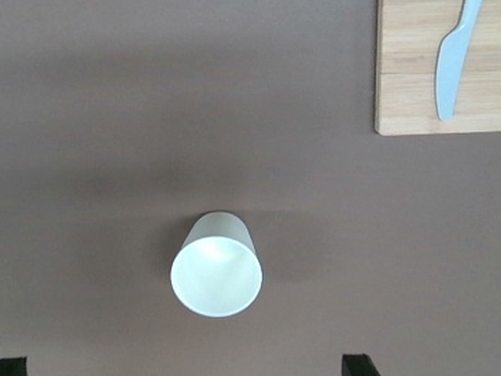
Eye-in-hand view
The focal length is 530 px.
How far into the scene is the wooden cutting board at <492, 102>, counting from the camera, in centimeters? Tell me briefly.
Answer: 46.2 cm, roughly.
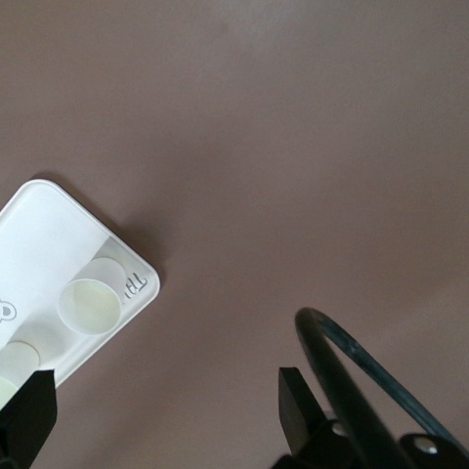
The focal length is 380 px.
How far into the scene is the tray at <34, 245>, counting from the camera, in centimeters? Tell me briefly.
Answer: 49.6 cm, roughly.
